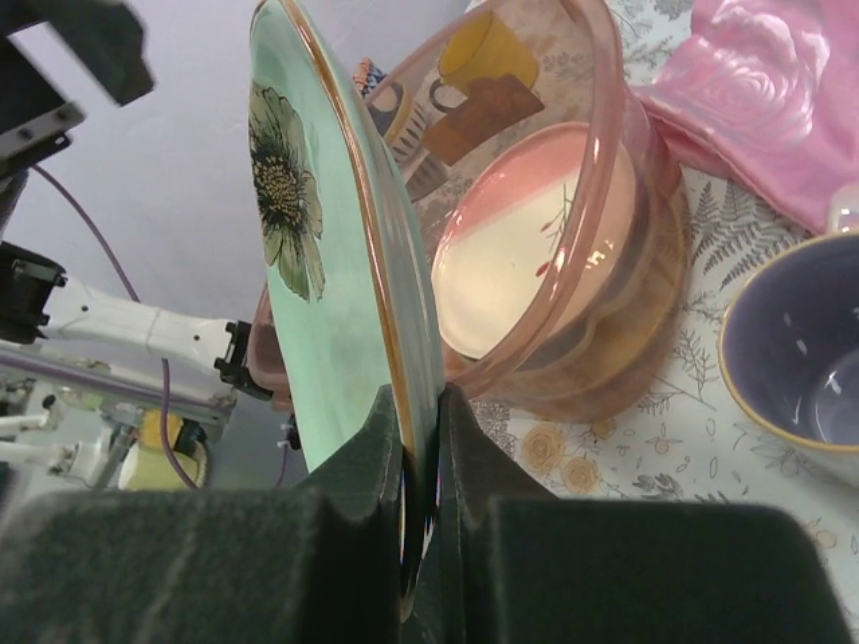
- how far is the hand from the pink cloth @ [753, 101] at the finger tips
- around 37.1 cm
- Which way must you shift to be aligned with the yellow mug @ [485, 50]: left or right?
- right
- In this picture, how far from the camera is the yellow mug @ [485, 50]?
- around 45.5 cm
